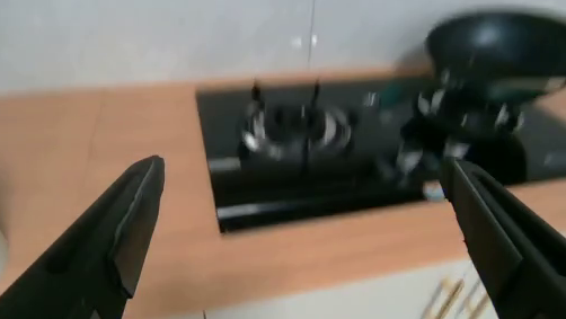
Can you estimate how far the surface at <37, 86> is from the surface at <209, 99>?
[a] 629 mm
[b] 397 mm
[b]
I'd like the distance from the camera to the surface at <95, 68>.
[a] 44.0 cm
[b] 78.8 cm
[b]
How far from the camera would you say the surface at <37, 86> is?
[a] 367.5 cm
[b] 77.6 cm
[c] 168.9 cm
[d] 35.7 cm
[b]
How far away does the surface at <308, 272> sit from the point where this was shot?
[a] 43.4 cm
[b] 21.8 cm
[a]
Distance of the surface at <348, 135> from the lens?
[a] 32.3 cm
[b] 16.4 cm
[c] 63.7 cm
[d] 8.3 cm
[c]
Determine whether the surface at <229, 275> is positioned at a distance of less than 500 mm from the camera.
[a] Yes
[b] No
[a]
